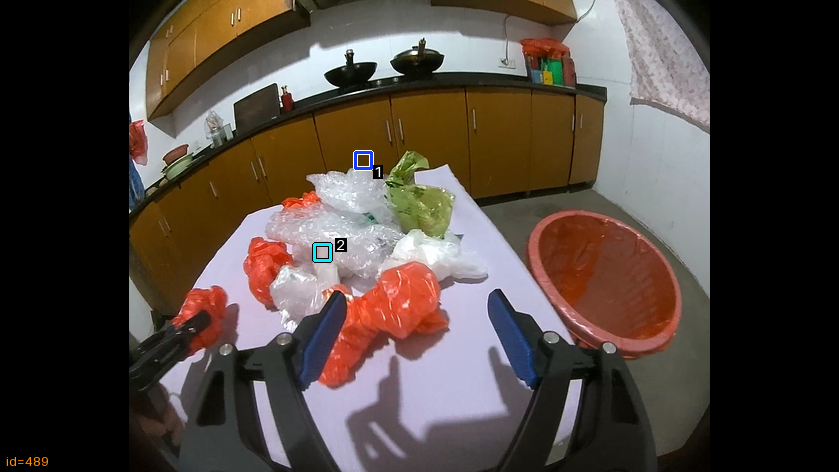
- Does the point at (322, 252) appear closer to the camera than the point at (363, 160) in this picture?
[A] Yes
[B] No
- A
